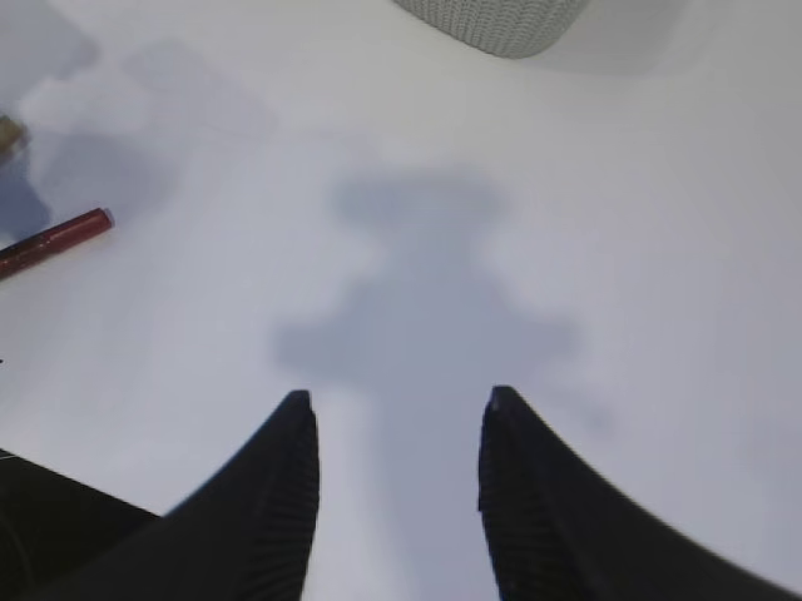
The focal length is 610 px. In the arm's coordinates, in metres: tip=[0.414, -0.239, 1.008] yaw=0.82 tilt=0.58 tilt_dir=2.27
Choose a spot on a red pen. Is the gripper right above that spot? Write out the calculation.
Red pen: pixel (59, 238)
Going straight down, the gripper lands at: (358, 382)
Error right in the picture ≈ -0.164 m
Error up in the picture ≈ 0.080 m
Picture right, in the arm's axes = (cos(yaw), sin(yaw)) = (cos(0.82), sin(0.82)) = (0.682, 0.731)
Picture up, in the arm's axes = (-sin(yaw), cos(yaw)) = (-0.731, 0.682)
Move = error right × picture right + error up × picture up = -0.164 × (0.682, 0.731) + 0.080 × (-0.731, 0.682) = (-0.170, -0.065) m
New position = tip + move = (0.414, -0.239) + (-0.170, -0.065) = (0.244, -0.304) m
Distance to move = √((-0.170)² + (-0.065)²) = 0.182 m
Lined up (within 0.02 m)? 0.182 ≥ 0.02, so no
